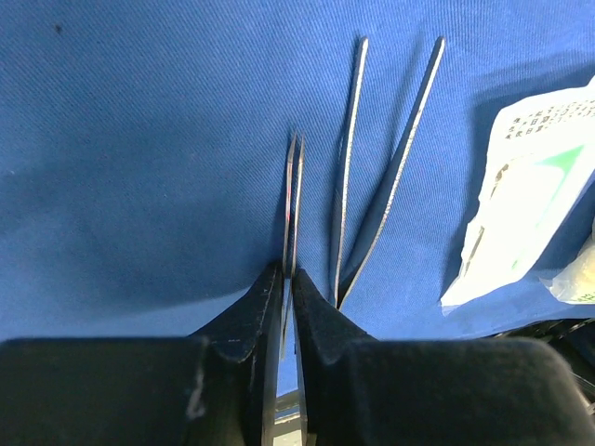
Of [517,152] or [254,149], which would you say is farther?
[517,152]

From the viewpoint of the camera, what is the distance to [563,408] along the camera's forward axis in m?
0.030

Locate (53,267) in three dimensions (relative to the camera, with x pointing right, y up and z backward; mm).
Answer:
(-71, -12, -107)

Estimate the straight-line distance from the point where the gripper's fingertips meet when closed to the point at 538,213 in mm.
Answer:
111

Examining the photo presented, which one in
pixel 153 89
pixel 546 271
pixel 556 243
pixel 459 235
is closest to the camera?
pixel 153 89

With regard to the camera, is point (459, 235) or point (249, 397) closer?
point (249, 397)

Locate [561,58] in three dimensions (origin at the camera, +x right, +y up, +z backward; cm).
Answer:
(7.9, 4.9, -10.5)

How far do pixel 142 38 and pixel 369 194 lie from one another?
8.1cm

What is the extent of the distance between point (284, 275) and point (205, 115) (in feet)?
0.229

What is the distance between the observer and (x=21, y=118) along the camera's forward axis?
7.6 cm

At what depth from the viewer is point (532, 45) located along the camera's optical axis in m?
0.099

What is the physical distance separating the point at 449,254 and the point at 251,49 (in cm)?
12.9

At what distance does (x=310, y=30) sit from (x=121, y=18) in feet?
0.126

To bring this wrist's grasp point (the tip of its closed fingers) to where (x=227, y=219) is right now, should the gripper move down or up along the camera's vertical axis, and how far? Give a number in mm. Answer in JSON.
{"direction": "up", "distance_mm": 21}

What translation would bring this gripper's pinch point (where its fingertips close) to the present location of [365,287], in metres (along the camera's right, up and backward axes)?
(0.036, -0.009, -0.017)

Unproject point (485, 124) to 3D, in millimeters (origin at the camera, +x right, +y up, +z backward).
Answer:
(62, 32, -115)

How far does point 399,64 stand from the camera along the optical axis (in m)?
0.092

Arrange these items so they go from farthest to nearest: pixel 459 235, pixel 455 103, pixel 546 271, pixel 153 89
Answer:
pixel 546 271 → pixel 459 235 → pixel 455 103 → pixel 153 89

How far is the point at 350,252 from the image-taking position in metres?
0.142

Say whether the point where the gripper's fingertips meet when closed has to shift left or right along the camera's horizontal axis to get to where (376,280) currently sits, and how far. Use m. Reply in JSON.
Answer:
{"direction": "right", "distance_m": 0.041}

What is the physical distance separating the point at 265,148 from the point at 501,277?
15.8 cm

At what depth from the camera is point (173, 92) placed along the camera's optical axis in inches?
3.21

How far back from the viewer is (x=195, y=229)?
113 millimetres

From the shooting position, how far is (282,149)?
0.100m

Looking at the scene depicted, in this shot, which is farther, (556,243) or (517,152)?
(556,243)

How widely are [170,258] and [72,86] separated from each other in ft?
0.195

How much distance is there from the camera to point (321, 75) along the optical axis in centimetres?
8.8
